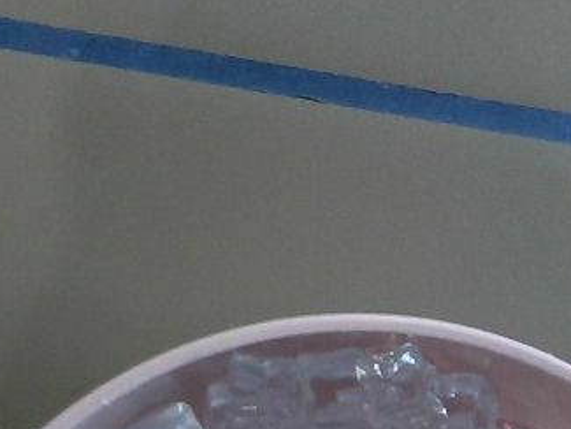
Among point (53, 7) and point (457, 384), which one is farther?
point (53, 7)

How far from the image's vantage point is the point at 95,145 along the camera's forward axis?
26.7 centimetres

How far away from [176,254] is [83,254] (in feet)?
0.099

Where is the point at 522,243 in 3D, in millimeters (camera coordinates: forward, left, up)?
(269, -79, -10)

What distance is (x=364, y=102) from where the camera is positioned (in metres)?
0.267

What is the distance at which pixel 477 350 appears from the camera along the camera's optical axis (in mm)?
175

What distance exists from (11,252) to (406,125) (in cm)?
13.6

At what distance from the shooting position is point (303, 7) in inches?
10.46

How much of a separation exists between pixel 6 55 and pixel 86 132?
1.43 inches

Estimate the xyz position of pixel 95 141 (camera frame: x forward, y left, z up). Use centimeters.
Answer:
(26.7, 6.2, 2.4)

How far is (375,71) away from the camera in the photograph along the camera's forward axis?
267 millimetres

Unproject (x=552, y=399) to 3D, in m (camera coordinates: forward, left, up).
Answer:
(0.199, -0.065, -0.045)

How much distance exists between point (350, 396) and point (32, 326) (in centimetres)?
11.1

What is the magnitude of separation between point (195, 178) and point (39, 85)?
0.194 ft

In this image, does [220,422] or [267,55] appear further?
[267,55]

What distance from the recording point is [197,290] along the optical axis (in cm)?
26.9

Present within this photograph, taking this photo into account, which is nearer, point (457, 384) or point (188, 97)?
point (457, 384)

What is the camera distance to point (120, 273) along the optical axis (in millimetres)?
269

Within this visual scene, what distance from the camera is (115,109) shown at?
0.876ft

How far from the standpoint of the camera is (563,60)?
10.50 inches

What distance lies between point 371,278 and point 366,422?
0.182 ft
